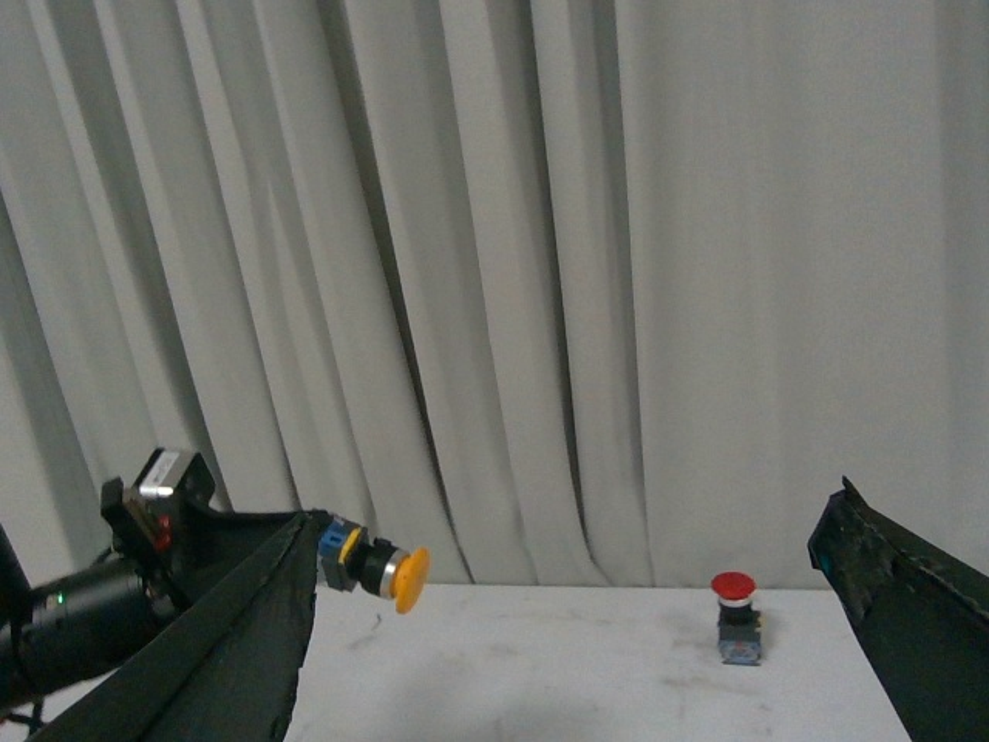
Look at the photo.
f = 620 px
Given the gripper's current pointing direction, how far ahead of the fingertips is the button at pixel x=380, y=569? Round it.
0.17 m
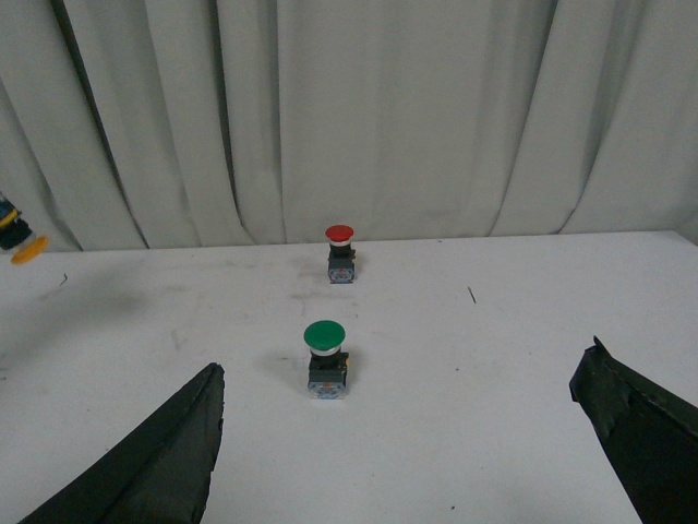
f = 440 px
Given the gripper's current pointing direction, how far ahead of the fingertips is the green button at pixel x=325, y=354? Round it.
0.22 m
